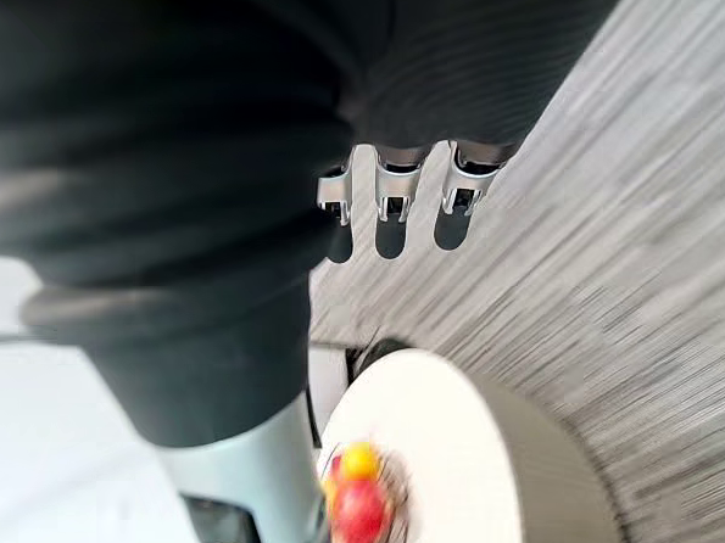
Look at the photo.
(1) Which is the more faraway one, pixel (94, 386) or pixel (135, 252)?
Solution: pixel (94, 386)
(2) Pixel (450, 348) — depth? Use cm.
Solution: 103.2
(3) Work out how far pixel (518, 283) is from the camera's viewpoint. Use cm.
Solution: 90.5
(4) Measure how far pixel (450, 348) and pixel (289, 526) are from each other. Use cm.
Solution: 100.8
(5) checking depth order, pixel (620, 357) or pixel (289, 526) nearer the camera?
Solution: pixel (289, 526)
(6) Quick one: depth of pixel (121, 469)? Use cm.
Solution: 83.0
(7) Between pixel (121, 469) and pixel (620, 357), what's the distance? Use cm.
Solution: 106.2
